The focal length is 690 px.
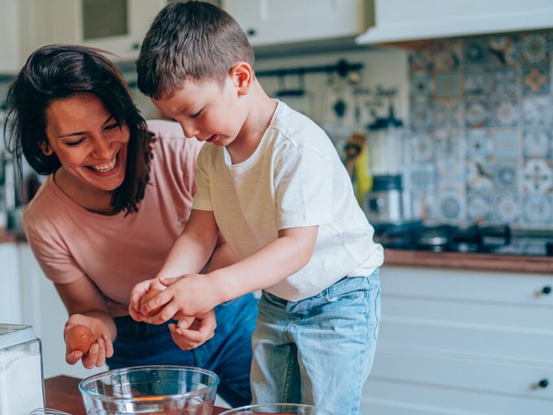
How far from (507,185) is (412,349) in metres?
0.73

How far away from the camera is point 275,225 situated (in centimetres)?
104

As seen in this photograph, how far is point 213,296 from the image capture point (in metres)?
0.85

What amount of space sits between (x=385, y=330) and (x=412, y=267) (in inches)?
8.4

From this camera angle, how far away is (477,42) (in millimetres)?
2428

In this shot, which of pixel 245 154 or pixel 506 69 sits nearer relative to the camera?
pixel 245 154

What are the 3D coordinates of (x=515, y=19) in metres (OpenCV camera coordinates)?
(0.70, -0.55, 2.04)

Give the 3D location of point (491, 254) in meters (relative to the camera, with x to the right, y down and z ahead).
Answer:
(0.59, 0.13, 1.92)

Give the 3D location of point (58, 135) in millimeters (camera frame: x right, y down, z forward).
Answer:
(-366, -121, 1158)

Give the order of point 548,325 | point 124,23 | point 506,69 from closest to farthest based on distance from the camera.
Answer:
point 548,325 → point 506,69 → point 124,23

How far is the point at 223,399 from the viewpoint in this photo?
4.76ft

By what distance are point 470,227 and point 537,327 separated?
1.64 feet

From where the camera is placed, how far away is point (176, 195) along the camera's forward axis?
1.38m

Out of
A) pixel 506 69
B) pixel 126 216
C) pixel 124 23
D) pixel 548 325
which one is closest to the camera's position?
pixel 126 216

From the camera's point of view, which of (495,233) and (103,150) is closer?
(103,150)

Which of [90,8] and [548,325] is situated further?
[90,8]

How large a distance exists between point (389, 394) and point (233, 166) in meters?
1.25

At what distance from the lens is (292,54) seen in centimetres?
280

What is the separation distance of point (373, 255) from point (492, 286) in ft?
2.84

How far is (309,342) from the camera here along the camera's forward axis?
1119 millimetres

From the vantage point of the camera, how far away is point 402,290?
2.06m

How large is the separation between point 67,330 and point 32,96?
1.30 feet

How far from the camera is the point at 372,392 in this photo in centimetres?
211
